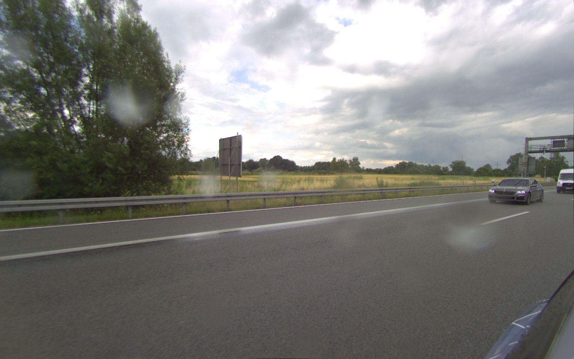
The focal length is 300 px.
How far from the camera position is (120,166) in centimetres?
1174

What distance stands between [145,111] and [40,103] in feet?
12.0

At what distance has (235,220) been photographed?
9.93 m

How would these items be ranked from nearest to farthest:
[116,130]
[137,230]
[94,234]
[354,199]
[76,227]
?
[94,234] → [137,230] → [76,227] → [116,130] → [354,199]

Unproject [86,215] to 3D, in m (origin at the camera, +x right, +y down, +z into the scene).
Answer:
(-6.99, 1.33, 10.53)

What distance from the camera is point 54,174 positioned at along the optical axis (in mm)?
10872

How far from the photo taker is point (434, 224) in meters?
9.11

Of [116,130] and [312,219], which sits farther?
[116,130]

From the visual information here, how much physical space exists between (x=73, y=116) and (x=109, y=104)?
518 centimetres

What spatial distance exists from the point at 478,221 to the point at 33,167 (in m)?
16.0

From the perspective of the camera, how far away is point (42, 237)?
7.02 metres

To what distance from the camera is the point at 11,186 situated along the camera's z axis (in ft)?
34.9

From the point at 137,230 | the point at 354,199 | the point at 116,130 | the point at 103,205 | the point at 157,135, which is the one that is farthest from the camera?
the point at 354,199

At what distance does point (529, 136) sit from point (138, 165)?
239 feet

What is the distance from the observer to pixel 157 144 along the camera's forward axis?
13.5 meters

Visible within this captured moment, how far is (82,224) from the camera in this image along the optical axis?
29.4ft

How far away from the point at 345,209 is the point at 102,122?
10008mm

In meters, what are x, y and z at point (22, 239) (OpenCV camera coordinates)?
(-6.05, 1.41, 6.89)

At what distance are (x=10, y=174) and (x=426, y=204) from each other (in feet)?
61.1

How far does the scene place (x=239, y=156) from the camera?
58.5 feet

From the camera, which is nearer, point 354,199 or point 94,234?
point 94,234

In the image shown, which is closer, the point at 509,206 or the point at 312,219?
the point at 312,219

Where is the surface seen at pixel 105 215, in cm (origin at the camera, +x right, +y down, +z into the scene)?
(-647, 137, 1085)
